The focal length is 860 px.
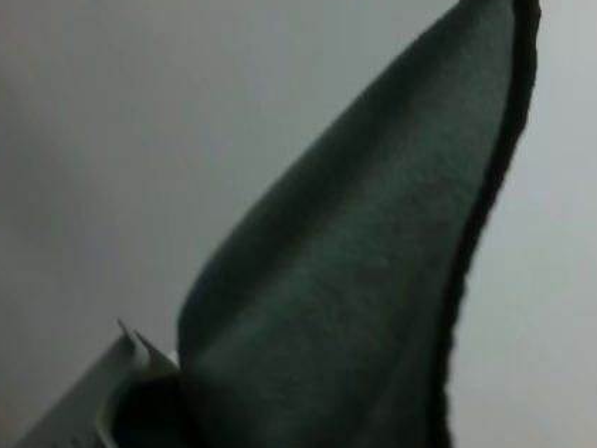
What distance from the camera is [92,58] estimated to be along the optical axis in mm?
695

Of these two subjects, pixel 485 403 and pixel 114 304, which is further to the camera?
pixel 114 304

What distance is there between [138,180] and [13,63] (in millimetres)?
136

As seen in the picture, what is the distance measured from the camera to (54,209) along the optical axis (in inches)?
28.20

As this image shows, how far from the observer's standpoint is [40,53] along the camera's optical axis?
0.676 m

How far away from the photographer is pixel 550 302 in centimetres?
63.3

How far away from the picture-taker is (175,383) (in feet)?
1.360

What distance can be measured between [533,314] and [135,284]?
1.146 feet

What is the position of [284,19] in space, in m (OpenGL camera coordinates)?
(-0.012, 0.178, -0.759)

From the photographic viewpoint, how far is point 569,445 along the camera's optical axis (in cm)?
57.0

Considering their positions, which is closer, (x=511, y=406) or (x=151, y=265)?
(x=511, y=406)

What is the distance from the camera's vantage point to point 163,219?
764 millimetres

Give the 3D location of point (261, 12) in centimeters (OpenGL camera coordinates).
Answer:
(-3.1, 18.1, -74.8)

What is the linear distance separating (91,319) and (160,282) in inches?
2.68

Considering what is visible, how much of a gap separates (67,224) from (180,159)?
0.361 ft

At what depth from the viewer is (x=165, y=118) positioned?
73.7cm

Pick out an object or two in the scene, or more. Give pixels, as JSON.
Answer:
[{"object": "tall teal sheet", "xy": [350, 386]}]

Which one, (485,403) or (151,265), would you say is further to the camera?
(151,265)
